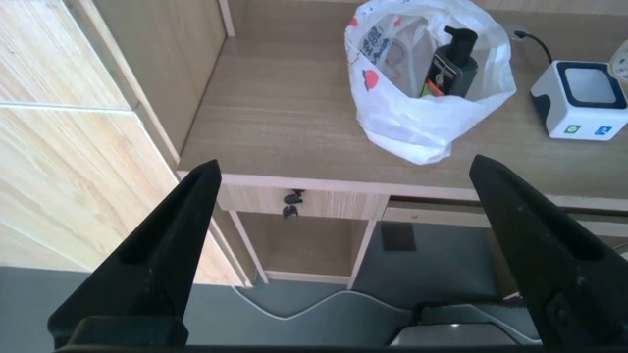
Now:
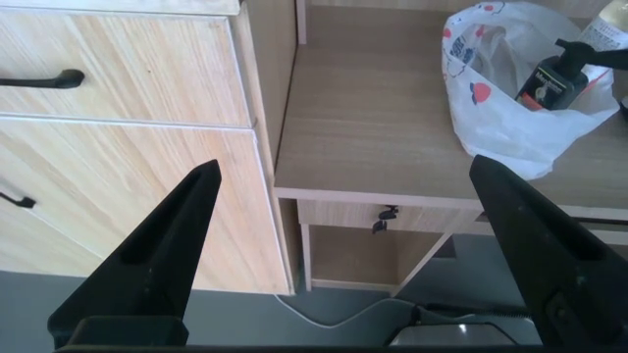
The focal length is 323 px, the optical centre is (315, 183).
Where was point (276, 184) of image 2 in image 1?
[179, 168]
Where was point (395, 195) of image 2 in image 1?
[297, 179]
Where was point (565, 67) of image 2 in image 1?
[453, 53]
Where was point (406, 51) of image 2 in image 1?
[332, 42]
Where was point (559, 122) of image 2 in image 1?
[440, 108]
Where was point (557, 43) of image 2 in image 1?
[446, 30]
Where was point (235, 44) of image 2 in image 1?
[81, 25]
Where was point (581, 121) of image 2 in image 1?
[464, 107]
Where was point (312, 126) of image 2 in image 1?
[225, 113]
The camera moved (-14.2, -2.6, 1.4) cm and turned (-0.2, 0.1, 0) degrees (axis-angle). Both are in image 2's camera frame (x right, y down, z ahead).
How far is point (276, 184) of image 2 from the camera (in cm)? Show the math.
In image 1: (179, 168)
Lens distortion: small
Without the rotation = (179, 168) rotated by (0.2, -0.1, 0) degrees = (178, 167)
Parallax in x = 178 - 276 = -98 px
Pixels from centre = 178 - 315 = -137 px
Depth = (focal length * move right - pixels from centre * move ahead) / parallax = (323 * (-14.2) - (-137) * 1.4) / (-98) = (-4586.6 - (-191.8)) / (-98) = -4394.8 / (-98) = 44.8 cm
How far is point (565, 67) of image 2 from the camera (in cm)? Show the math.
In image 1: (453, 53)
Lens distortion: small
Without the rotation = (453, 53) rotated by (0.2, -0.1, 0) degrees = (453, 52)
Parallax in x = 453 - 565 = -112 px
Pixels from centre = 453 - 315 = 138 px
Depth = (focal length * move right - pixels from centre * move ahead) / parallax = (323 * (-14.2) - 138 * 1.4) / (-112) = (-4586.6 - 193.2) / (-112) = -4779.8 / (-112) = 42.7 cm
